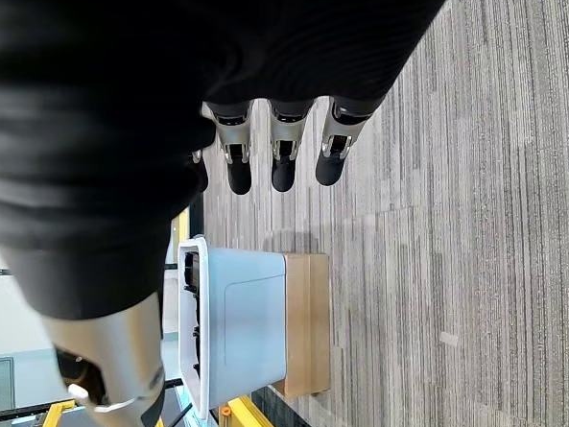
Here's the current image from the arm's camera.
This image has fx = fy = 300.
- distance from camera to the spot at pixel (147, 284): 6.7 cm
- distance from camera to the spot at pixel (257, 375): 79.7 cm
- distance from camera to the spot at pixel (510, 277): 52.8 cm
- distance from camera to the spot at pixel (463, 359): 58.7 cm
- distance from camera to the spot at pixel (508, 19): 54.4 cm
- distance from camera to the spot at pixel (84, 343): 6.4 cm
